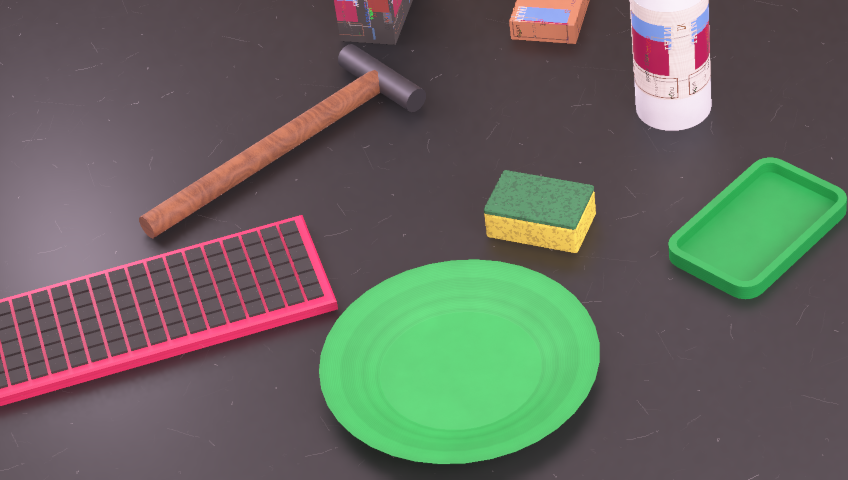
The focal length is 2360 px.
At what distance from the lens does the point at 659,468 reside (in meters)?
2.041

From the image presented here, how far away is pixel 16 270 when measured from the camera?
2.313 metres

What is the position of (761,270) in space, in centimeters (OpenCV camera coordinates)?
(31.4, 2.8, 220.0)

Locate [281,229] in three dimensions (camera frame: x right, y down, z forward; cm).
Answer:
(-13.8, -1.0, 229.0)

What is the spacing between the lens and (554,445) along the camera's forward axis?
2073 millimetres

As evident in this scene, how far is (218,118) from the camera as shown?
2.450 m

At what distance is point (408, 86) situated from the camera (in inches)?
95.04

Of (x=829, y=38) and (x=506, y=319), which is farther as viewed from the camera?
(x=829, y=38)

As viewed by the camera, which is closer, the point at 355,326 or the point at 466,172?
the point at 355,326

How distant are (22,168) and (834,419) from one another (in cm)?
88.3

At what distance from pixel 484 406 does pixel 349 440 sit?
12.4 centimetres

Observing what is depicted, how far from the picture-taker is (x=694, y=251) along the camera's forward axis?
222.8cm

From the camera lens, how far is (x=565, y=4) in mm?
2486

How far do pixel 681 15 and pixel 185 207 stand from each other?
519 millimetres

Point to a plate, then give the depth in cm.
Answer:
[459,361], 215.4 cm

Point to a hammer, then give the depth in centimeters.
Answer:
[289,136], 238.3 centimeters

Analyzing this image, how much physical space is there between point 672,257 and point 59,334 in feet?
1.905

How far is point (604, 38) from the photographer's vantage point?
2.479 metres

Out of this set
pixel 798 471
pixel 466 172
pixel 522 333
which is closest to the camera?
pixel 798 471
